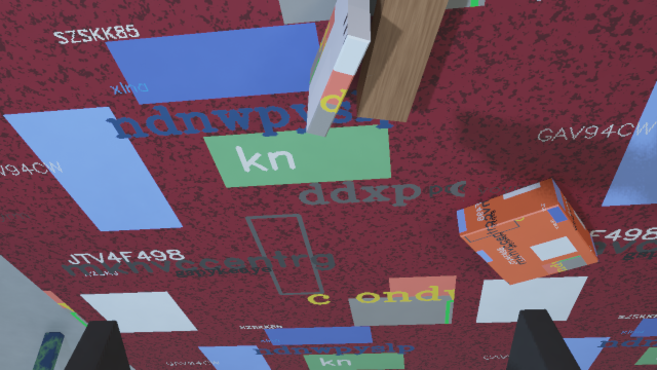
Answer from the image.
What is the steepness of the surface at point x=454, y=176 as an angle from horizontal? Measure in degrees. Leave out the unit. 0
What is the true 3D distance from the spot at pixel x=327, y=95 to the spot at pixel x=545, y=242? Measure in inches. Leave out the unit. 8.8
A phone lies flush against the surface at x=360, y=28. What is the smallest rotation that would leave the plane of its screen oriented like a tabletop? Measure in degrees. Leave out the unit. 90
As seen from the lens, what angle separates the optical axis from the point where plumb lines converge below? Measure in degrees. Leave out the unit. 53
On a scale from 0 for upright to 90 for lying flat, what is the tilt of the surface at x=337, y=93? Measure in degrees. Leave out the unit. 89
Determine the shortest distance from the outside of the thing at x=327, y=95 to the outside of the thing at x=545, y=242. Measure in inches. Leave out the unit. 6.2
